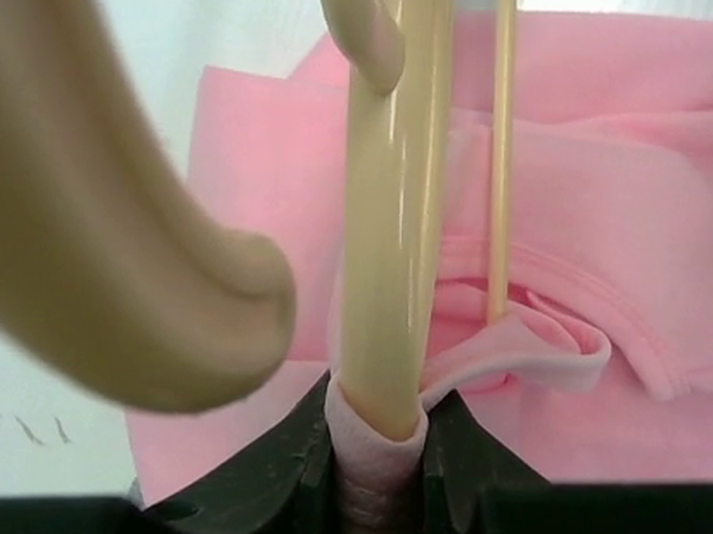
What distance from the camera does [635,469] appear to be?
0.837ft

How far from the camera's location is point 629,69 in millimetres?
249

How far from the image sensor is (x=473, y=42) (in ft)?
0.81

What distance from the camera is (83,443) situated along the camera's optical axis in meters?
0.33

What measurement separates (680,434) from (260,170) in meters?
0.19

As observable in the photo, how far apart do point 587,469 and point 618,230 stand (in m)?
0.10

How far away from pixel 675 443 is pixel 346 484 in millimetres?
198

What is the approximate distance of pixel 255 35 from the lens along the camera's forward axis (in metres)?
0.28

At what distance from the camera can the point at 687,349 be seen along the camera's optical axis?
8.96 inches

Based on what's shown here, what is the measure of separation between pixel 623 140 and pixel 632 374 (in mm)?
87

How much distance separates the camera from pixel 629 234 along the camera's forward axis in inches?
9.13

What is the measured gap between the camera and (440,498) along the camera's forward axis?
0.08 metres

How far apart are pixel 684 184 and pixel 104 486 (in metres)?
0.29

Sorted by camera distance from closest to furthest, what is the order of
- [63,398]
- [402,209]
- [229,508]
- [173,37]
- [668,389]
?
[229,508]
[402,209]
[668,389]
[173,37]
[63,398]

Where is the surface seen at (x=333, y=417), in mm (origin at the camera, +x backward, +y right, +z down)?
(-106, -4, 24)

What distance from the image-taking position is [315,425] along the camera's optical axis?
0.350 feet

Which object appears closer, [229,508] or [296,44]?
[229,508]

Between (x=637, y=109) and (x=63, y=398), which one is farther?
(x=63, y=398)

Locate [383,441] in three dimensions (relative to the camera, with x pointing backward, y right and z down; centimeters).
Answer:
(-10.0, 0.4, 2.6)

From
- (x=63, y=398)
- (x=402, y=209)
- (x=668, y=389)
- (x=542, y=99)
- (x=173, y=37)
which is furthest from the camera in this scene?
(x=63, y=398)

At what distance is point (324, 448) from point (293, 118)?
7.28 inches

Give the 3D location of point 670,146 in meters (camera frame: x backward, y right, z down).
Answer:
(-0.242, 0.116, -0.045)

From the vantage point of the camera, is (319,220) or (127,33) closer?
(319,220)
